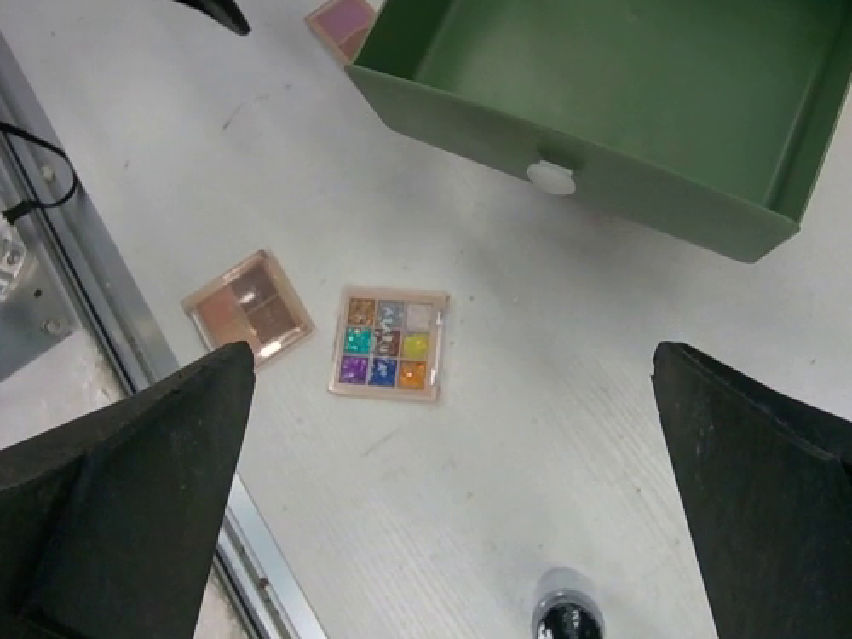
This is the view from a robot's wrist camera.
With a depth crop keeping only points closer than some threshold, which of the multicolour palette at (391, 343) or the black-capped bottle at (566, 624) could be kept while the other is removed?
the black-capped bottle
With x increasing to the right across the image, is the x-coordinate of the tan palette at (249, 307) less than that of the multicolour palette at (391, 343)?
yes
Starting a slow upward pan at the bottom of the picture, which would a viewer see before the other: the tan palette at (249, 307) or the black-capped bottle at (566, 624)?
the black-capped bottle
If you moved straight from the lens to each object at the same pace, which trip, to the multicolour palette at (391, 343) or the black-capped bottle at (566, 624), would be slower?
the multicolour palette
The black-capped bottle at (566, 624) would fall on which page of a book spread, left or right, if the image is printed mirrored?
left
